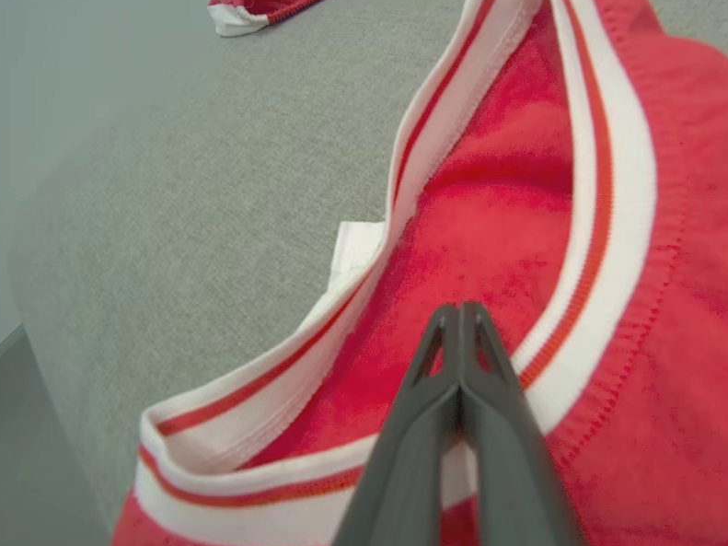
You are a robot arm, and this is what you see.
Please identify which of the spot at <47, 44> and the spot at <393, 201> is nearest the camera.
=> The spot at <393, 201>
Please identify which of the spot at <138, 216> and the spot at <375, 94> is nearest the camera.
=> The spot at <375, 94>
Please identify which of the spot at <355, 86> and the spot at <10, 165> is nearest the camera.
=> The spot at <355, 86>
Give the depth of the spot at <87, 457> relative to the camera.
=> 19.6 centimeters
